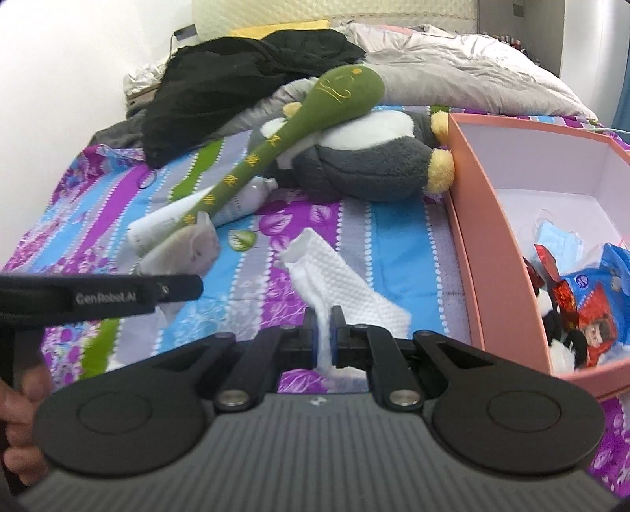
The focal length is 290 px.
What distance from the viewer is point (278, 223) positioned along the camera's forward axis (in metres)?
0.392

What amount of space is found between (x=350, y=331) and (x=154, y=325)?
0.291m

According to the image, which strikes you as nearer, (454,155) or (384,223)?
(454,155)

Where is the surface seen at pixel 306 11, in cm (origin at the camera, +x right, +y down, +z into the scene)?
(-8.4, -141.7, 137.7)

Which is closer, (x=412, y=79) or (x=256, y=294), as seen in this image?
(x=256, y=294)

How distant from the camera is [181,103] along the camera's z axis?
0.524m

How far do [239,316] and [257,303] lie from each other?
0.025 metres

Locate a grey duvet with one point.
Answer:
[453,71]

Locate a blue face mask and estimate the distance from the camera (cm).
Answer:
(558, 235), 28.1 cm

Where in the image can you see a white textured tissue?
(338, 280)

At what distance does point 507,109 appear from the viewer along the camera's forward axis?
52.3 centimetres

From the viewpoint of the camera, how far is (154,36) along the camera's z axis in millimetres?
1439

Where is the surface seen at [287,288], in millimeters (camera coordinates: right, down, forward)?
(-36, 50, 320)

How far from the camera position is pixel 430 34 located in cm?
89.5

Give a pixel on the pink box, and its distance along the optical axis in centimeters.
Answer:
[484, 235], 22.7 centimeters

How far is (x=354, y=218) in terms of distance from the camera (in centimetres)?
38.5

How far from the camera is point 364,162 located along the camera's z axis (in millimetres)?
333

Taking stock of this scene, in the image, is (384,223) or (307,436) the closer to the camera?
(307,436)

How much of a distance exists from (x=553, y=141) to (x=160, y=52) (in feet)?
7.444

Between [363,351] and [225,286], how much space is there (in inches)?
10.71

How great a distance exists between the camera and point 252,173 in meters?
0.363
